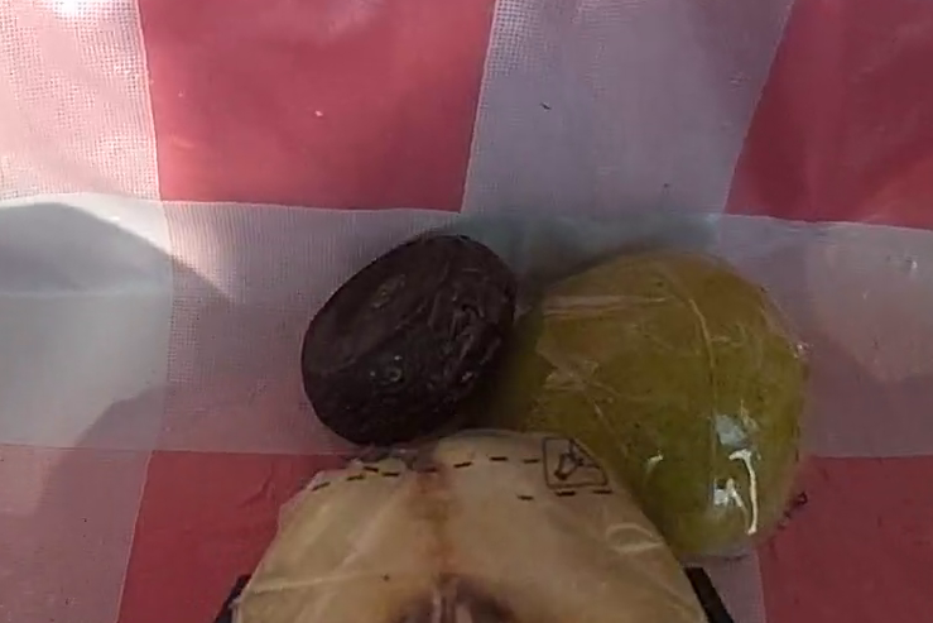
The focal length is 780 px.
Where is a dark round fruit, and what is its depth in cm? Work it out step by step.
Location: (409, 351)
Edges: (311, 406), (516, 279)
Span in pixels = √((516 - 311)² + (406 - 279)²) = 241 px
Actual span ≈ 4.1 cm
Distance from the camera = focal length · actual span / span in pixels = 780 · 4.1 / 241 = 13.3 cm
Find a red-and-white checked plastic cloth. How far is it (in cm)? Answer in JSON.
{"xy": [327, 72], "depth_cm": 11.7}
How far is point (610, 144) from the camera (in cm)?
13.3
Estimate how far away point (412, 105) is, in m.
0.123
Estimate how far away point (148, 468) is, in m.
0.142
